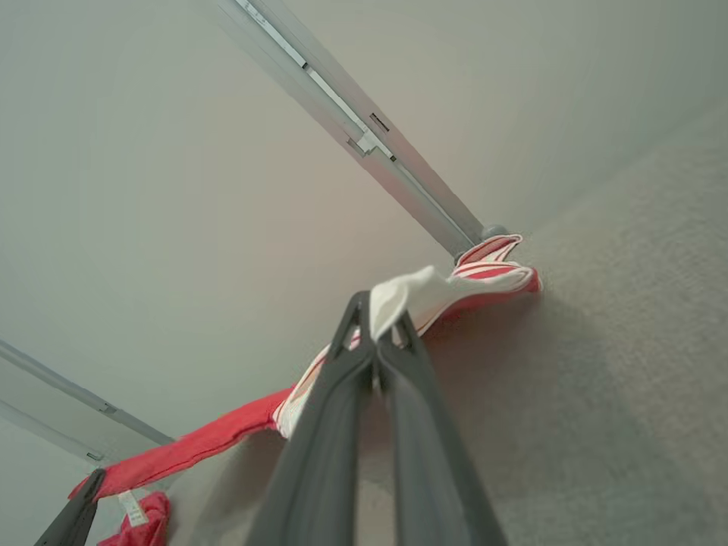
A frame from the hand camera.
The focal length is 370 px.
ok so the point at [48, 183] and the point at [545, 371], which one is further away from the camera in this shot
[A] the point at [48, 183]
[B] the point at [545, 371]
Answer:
[A] the point at [48, 183]
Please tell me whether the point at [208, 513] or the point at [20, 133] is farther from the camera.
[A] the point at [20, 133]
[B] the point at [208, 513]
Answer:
[A] the point at [20, 133]
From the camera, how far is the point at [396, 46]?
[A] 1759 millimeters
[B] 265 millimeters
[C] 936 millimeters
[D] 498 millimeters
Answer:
[D] 498 millimeters
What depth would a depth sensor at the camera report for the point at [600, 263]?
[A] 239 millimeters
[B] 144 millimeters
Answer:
[A] 239 millimeters
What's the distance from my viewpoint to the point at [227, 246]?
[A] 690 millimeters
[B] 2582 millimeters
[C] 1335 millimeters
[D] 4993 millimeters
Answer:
[A] 690 millimeters
